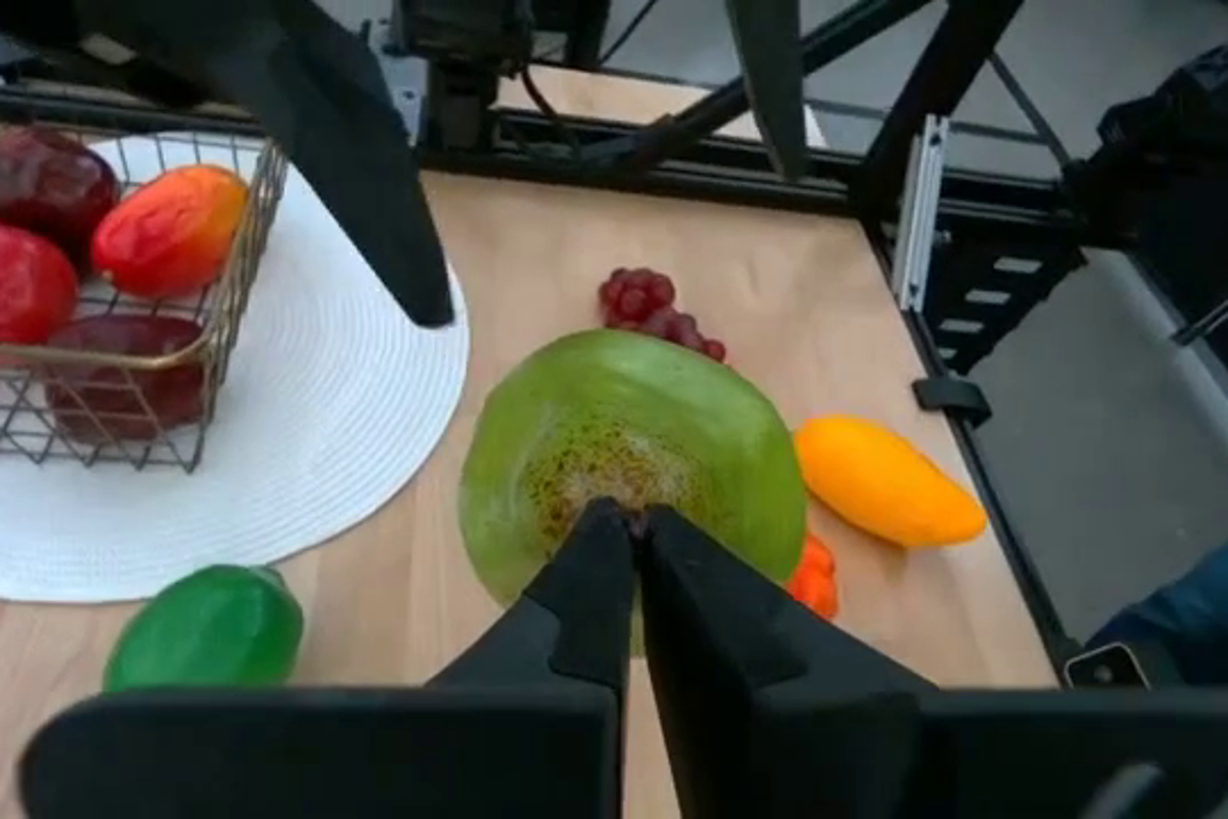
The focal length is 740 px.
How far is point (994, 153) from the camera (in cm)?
248.3
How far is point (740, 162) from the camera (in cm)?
65.0
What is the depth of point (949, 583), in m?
0.448
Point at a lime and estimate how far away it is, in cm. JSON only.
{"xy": [203, 626], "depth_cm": 30.0}
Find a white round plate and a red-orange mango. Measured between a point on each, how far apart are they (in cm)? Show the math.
White round plate: at (317, 444), depth ≈ 42.5 cm
Red-orange mango: at (171, 224), depth ≈ 42.2 cm
Difference across the image ≈ 15.2 cm
Depth difference = 42.5 - 42.2 = 0.3 cm
Total distance = √(difference across the image² + depth difference²) = √(15.2² + 0.3²) = 15.2 cm
